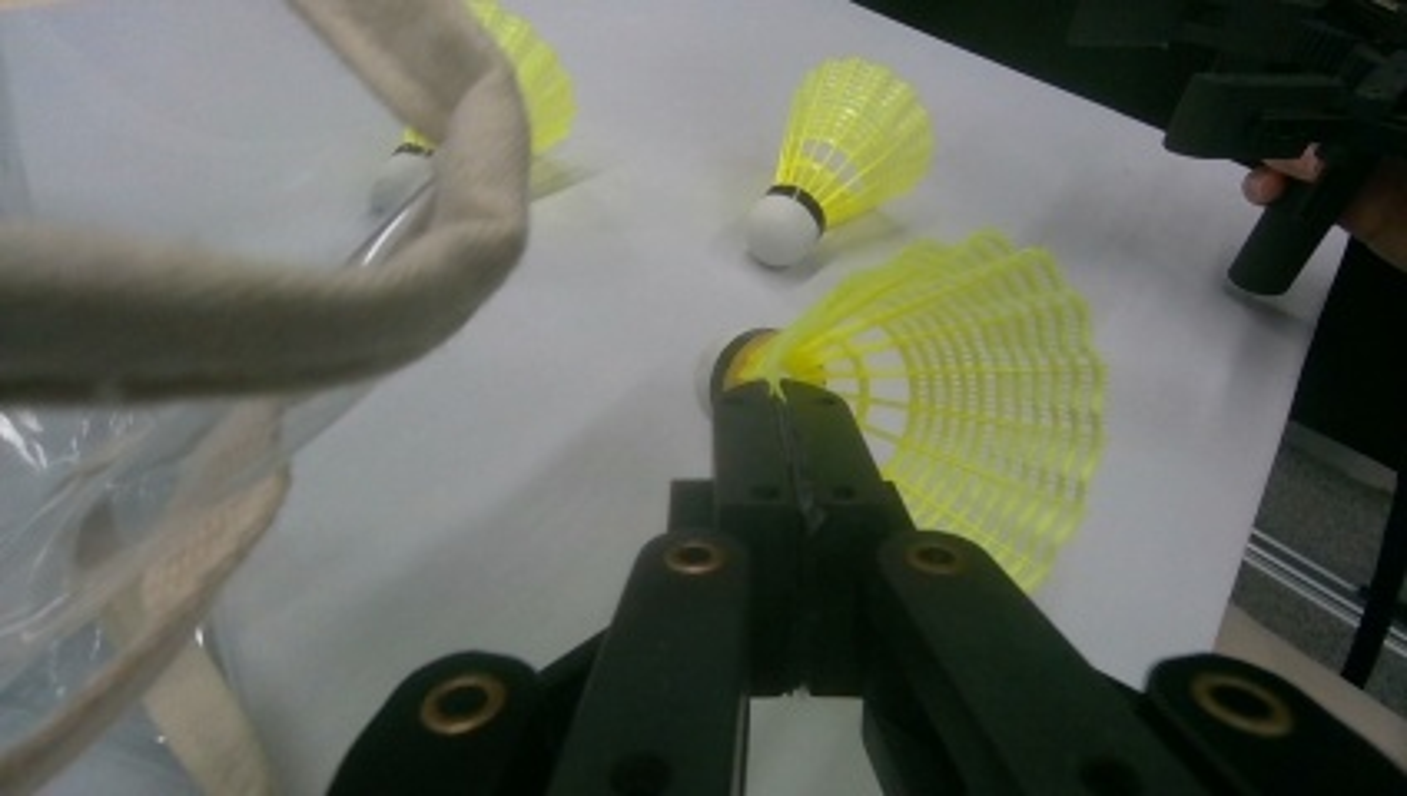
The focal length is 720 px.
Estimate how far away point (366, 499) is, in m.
0.174
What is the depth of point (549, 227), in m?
0.267
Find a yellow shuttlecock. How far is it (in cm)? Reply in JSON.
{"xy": [857, 144], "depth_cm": 26.7}
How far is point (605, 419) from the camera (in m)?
0.206
